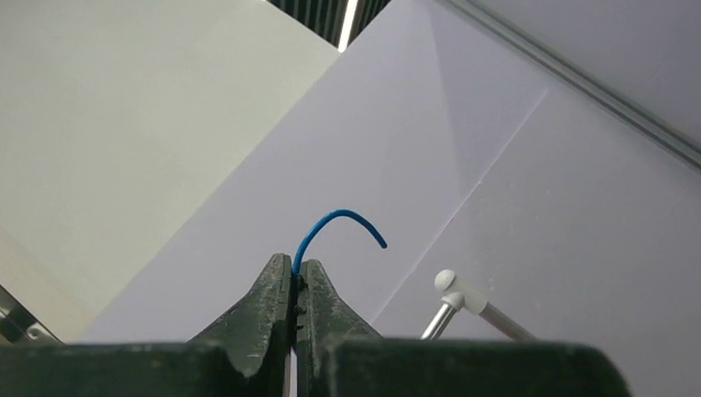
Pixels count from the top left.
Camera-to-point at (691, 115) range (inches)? 36.6 in
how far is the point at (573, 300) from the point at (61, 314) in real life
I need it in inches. 35.3 in
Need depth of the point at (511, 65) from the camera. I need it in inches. 40.4 in
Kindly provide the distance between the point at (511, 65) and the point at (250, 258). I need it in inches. 25.6 in
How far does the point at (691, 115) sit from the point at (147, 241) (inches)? 39.9 in
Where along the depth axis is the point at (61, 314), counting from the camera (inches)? 32.1 in
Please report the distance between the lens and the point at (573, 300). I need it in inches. 34.1 in
